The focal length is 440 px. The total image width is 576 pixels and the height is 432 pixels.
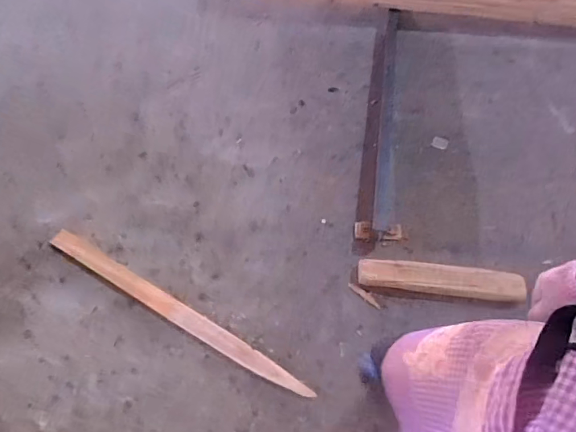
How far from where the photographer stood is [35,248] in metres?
1.37

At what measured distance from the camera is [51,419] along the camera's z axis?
116.2 cm

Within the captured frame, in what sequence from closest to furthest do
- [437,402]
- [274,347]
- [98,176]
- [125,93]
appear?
[437,402], [274,347], [98,176], [125,93]

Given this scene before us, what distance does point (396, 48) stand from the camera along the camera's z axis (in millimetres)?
1789

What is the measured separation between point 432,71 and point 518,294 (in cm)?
94.5

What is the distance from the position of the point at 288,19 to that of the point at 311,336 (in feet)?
4.15

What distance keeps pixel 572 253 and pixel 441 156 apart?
54.6cm

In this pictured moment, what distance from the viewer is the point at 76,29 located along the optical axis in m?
1.72

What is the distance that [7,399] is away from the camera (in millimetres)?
1176

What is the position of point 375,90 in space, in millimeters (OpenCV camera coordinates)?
(338, -488, 1722)

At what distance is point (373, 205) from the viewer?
1.50 m

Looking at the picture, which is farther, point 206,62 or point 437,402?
point 206,62

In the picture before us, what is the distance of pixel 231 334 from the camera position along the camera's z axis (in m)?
1.27

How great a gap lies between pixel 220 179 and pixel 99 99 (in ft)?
1.86

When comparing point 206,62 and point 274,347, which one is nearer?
point 274,347

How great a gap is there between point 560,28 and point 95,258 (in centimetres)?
197.5

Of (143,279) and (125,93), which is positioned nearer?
(143,279)

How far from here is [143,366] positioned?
4.033 ft

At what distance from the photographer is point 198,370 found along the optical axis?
122.4 centimetres

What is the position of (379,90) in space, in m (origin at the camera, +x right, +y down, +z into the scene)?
(0.354, -0.489, 1.725)

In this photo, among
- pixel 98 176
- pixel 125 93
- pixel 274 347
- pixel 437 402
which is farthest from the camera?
pixel 125 93

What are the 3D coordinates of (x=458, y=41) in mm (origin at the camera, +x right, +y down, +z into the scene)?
(705, -724, 1841)

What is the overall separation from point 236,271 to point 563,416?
1.10 m
